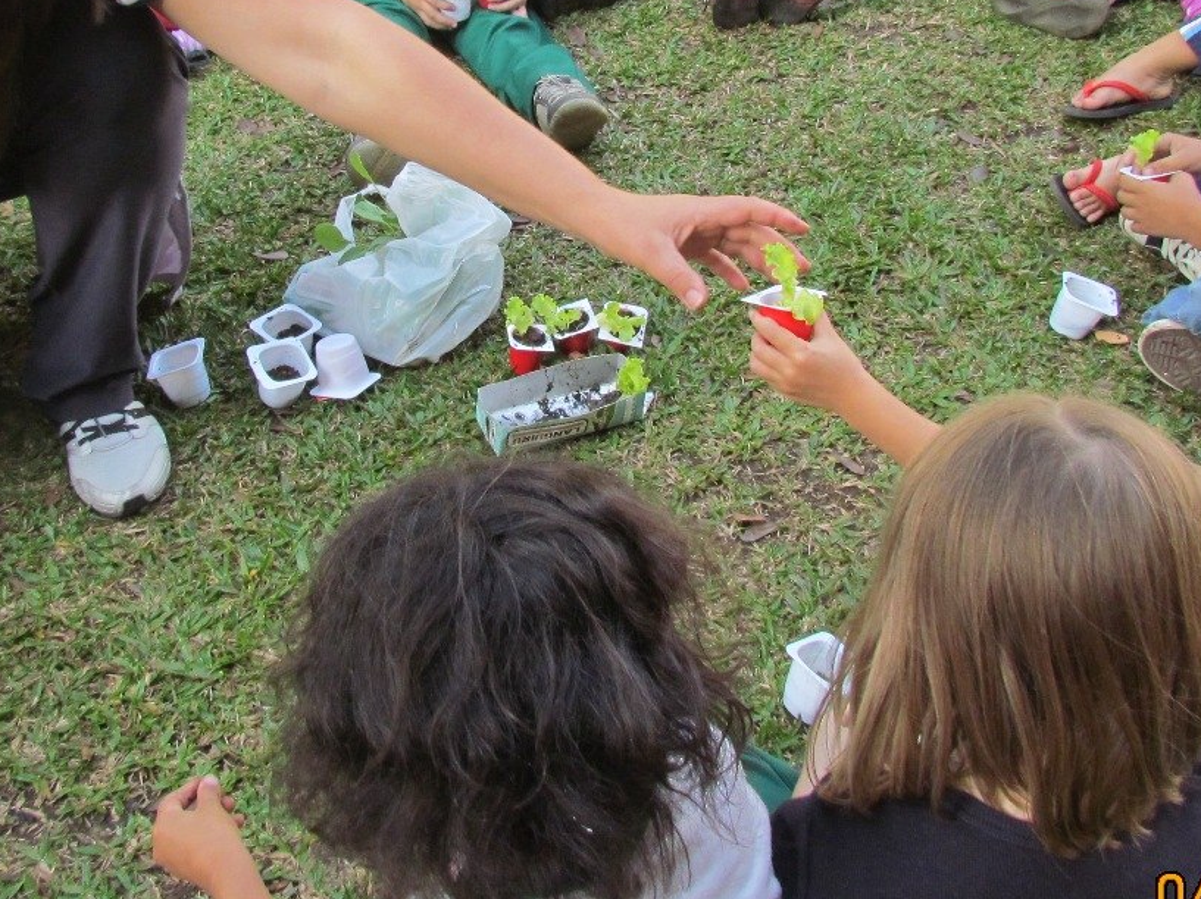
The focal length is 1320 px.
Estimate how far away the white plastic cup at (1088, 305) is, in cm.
296.9
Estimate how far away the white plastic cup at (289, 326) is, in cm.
309.2
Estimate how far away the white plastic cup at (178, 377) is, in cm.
295.3
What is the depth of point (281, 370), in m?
2.969
